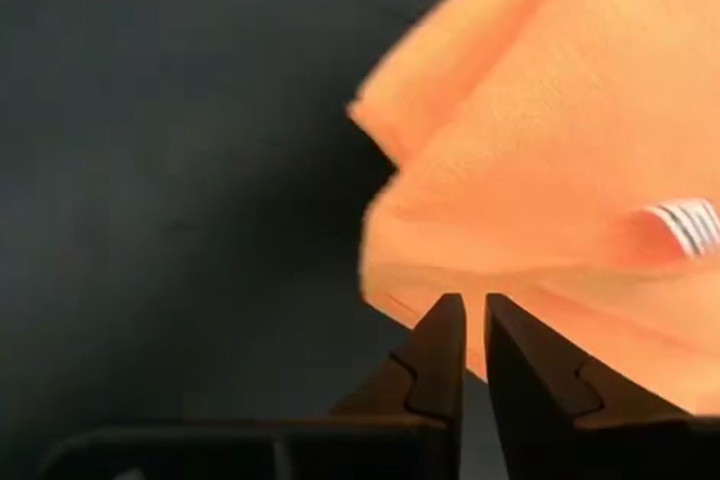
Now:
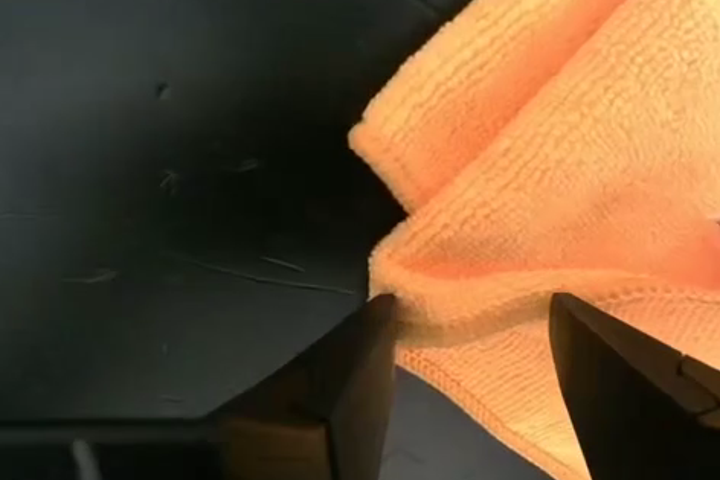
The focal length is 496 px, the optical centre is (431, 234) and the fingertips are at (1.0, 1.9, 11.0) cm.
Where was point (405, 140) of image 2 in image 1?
[392, 112]
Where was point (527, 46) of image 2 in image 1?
[477, 38]
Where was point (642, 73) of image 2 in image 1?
[568, 52]
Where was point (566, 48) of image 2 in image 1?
[507, 36]
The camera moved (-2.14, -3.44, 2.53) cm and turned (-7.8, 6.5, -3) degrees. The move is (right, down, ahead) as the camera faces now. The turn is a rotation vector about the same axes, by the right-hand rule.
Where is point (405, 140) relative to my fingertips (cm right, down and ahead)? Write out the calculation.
Match in image 1: (392, 112)
Lens distortion: small
Corrected for the turn = (392, 112) rotated by (7.8, -6.5, 3) degrees = (340, 31)
Disparity in y = 31 − 140 = -109 px
Pixels from centre = 31 − 234 = -203 px
Depth = (focal length × move down − pixels from centre × move ahead) / disparity = (496 × (-3.44) − (-203) × 2.53) / (-109) = (-1706.24 − (-513.59)) / (-109) = -1192.65 / (-109) = 10.9 cm
Right of the camera = (x − centre x) × depth / focal length = (405 − 431) × 10.9 / 496 = -0.6 cm
Down from the camera = (y − centre y) × depth / focal length = (140 − 234) × 10.9 / 496 = -2.1 cm
From the fingertips = (right, down, depth) − fingertips = (-0.6, -2.1, 10.9) − (1.0, 1.9, 11.0) = (-1.6, -4.0, -0.1) cm
If I closed now, would that point be between the fingertips? no
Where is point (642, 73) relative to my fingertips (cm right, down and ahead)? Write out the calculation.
Match in image 1: (568, 52)
Lens distortion: small
Corrected for the turn = (568, 52) rotated by (7.8, -6.5, 3) degrees = (527, -17)
Disparity in x = 527 − 642 = -115 px
Pixels from centre = 527 − 431 = 96 px
Depth = (focal length × move right − pixels from centre × move ahead) / disparity = (496 × (-2.14) − 96 × 2.53) / (-115) = (-1061.44 − 242.88) / (-115) = -1304.32 / (-115) = 11.3 cm
Right of the camera = (x − centre x) × depth / focal length = (642 − 431) × 11.3 / 496 = 4.8 cm
Down from the camera = (y − centre y) × depth / focal length = (73 − 234) × 11.3 / 496 = -3.7 cm
From the fingertips = (right, down, depth) − fingertips = (4.8, -3.7, 11.3) − (1.0, 1.9, 11.0) = (3.8, -5.6, 0.3) cm
If I closed now, would that point be between the fingertips? no
